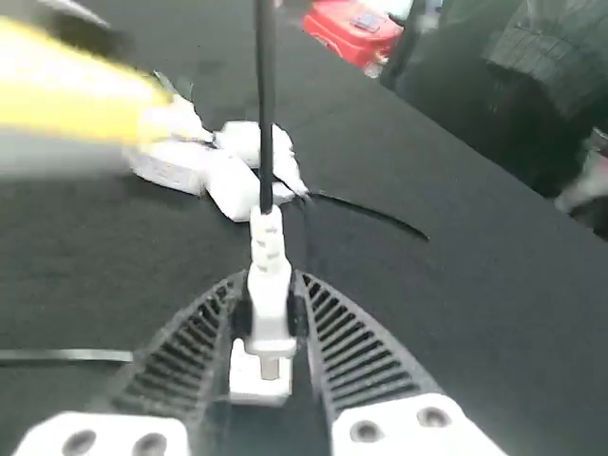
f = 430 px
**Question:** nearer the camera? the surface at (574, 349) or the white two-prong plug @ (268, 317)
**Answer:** the white two-prong plug @ (268, 317)

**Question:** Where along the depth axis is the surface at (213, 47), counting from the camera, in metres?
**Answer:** 0.486 m

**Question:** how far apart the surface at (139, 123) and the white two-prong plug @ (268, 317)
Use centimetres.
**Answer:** 6.2 cm

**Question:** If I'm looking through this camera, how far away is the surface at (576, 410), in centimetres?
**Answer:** 28.8 cm

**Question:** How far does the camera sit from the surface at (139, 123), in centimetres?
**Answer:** 10.8 cm

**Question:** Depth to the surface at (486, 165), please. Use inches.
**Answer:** 18.2 in

